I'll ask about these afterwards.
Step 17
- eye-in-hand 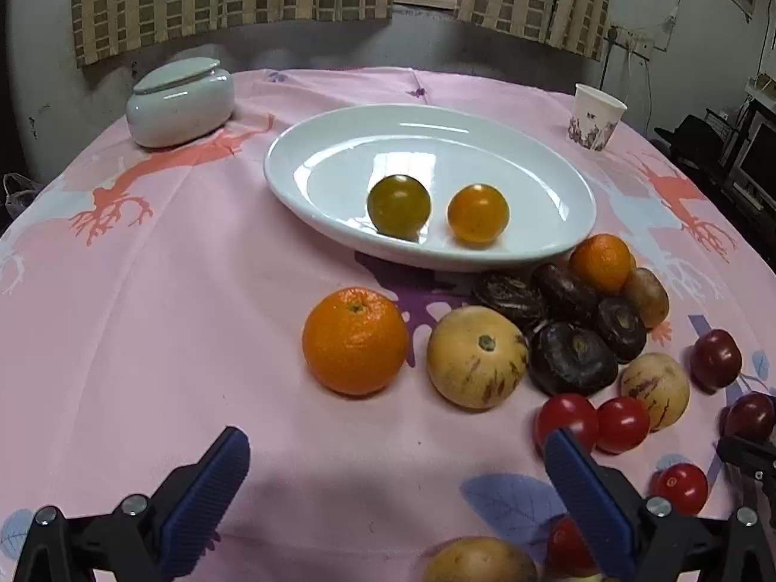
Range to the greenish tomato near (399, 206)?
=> 0.206 metres
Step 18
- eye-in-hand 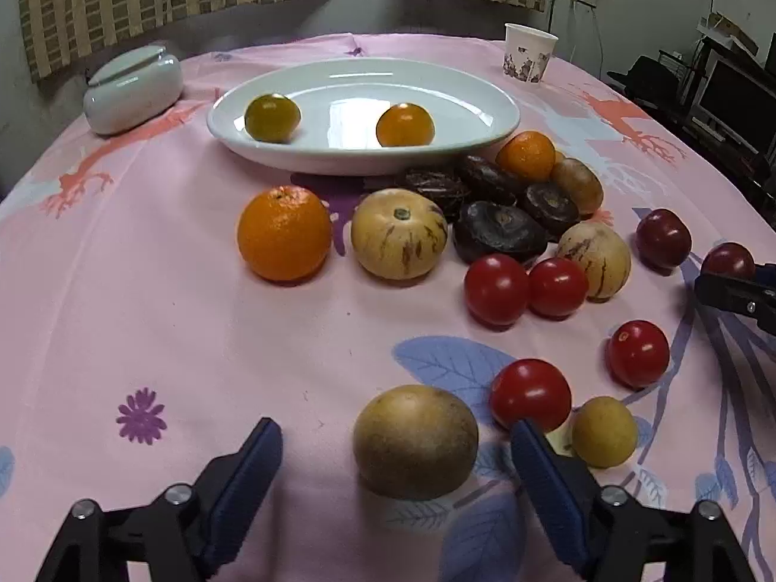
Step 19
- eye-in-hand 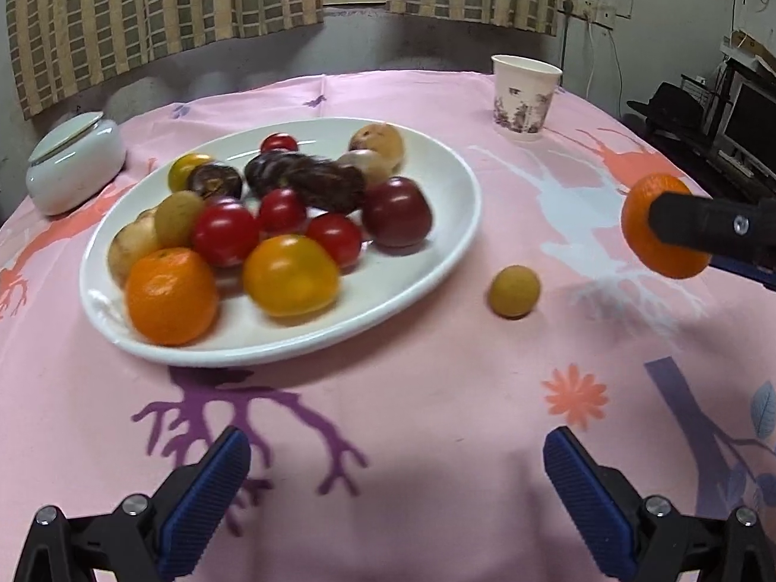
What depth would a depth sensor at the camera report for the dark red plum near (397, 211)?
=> 0.178 metres
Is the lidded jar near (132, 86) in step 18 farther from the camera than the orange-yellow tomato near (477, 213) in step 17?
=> yes
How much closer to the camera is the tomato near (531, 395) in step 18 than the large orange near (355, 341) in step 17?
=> 0.024 metres
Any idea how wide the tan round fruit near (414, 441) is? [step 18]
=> 0.040 metres
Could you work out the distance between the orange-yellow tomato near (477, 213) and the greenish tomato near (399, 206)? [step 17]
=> 0.046 metres
